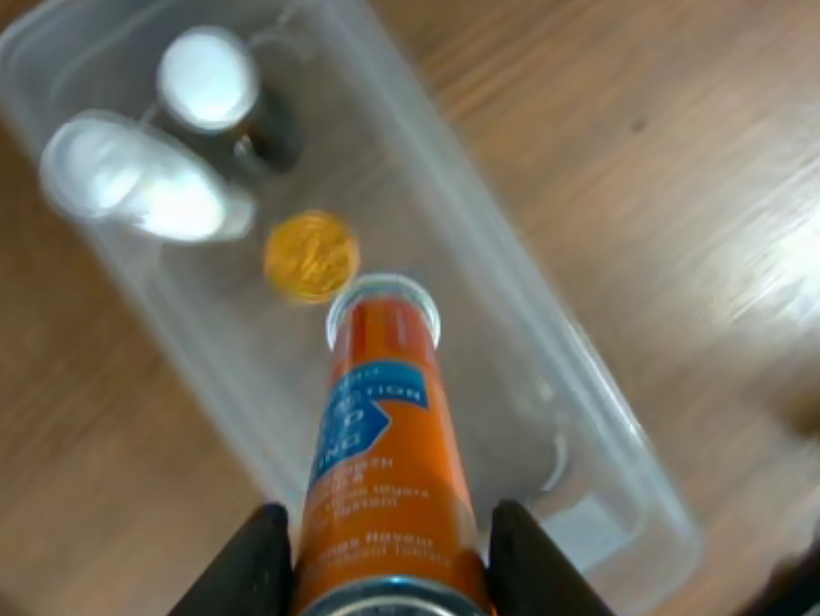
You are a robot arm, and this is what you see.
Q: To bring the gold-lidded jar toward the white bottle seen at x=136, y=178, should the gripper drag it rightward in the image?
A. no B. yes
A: A
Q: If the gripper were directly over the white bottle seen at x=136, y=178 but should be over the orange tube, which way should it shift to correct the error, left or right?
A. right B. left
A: A
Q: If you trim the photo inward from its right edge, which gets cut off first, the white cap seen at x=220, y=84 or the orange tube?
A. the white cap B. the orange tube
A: B
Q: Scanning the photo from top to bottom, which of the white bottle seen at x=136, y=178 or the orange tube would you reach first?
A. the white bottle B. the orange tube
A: A
